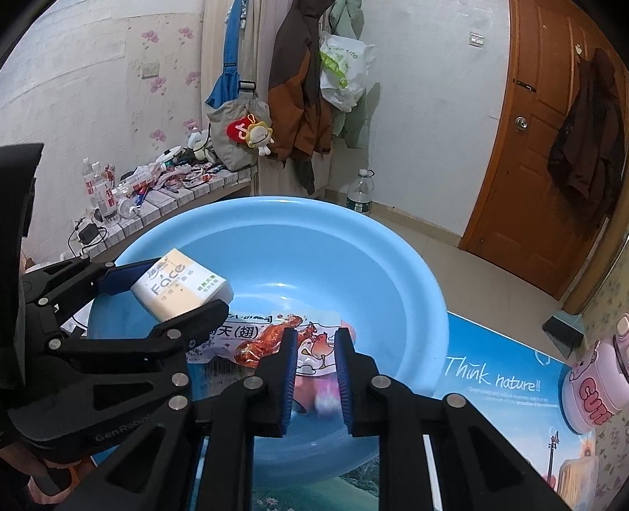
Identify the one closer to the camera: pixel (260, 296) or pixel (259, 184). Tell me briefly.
Pixel (260, 296) is nearer.
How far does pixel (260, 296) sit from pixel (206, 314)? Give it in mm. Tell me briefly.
It's about 144 millimetres.
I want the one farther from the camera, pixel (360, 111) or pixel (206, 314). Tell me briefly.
Pixel (360, 111), it's more distant.
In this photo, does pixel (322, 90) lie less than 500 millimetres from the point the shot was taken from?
No
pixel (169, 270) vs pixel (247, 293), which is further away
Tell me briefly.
I think pixel (247, 293).
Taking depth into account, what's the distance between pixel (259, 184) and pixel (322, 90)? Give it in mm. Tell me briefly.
~525 millimetres
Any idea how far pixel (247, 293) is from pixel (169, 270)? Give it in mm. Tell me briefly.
Estimated: 128 millimetres.
